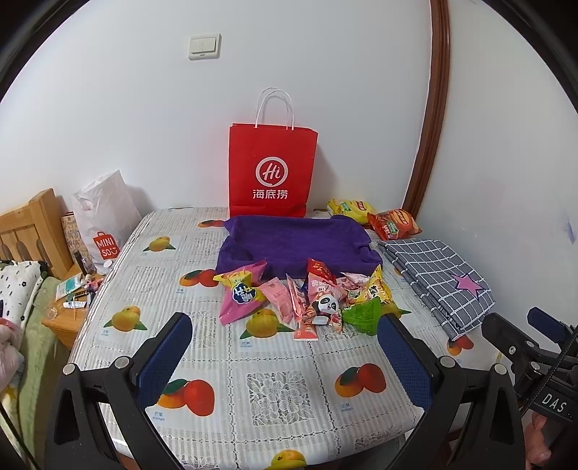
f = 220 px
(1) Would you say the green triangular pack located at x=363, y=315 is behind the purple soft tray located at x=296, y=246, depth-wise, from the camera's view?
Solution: no
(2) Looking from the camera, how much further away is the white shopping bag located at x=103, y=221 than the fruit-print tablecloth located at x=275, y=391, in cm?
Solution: 23.3 cm
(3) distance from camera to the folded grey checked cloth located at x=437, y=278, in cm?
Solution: 44.3 cm
